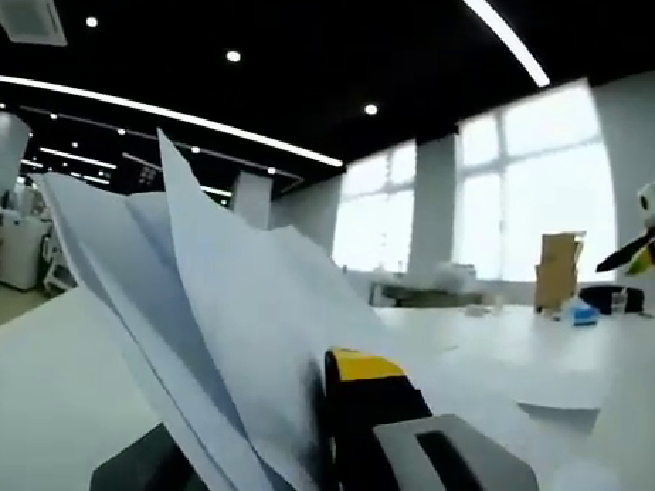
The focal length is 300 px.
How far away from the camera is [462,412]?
0.258 m

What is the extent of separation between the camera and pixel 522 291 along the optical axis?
2.229 metres

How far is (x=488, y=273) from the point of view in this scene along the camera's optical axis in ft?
8.487

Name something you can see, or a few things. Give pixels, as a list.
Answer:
- papers (209, 310)

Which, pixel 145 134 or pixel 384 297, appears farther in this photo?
pixel 145 134

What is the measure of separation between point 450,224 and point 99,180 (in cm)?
692.7

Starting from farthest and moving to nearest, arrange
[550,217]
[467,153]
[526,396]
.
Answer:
1. [467,153]
2. [550,217]
3. [526,396]

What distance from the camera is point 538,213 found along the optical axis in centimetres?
220.1

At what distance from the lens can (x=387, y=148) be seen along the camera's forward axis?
423.8 cm

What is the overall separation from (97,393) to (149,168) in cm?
288.4

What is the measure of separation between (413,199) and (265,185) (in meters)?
3.479

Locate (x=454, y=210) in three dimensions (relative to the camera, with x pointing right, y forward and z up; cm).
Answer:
(138.2, 302.9, 34.6)

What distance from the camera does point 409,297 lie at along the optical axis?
9.805ft

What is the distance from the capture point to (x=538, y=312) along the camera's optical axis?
129.7cm

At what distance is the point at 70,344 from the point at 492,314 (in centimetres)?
150.5

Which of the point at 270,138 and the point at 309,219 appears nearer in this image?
the point at 270,138

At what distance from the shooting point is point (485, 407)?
262 millimetres

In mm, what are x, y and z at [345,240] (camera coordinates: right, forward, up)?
(284, 4766, 77)
